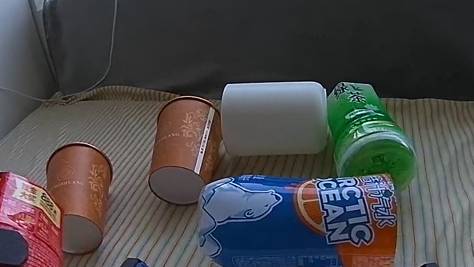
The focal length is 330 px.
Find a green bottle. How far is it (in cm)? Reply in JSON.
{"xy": [370, 143], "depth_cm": 24.0}
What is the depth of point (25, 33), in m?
0.493
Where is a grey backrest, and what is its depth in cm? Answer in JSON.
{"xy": [412, 23], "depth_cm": 38.2}
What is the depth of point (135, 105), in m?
0.462
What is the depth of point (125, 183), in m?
0.327
